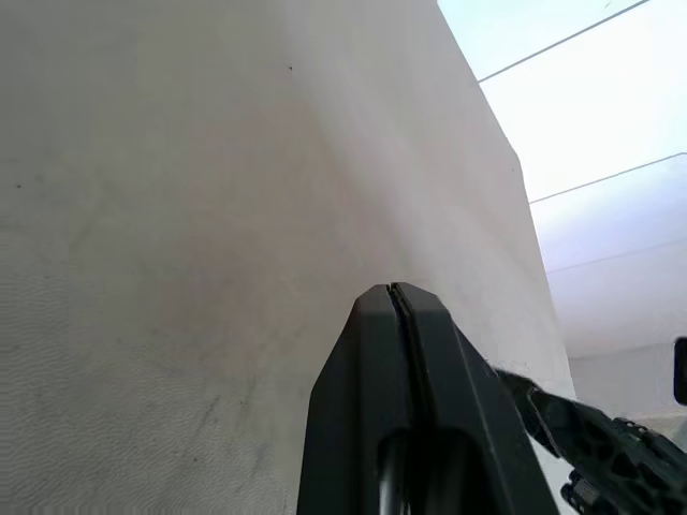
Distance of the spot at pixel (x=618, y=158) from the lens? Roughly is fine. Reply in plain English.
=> It's 769 mm away.
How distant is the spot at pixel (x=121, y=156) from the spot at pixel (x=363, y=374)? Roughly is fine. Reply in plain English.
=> Looks like 93 mm.
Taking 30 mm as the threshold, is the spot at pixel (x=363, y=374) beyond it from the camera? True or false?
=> true
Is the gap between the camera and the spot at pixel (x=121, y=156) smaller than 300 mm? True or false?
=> true
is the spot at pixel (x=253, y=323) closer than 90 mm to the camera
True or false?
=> false
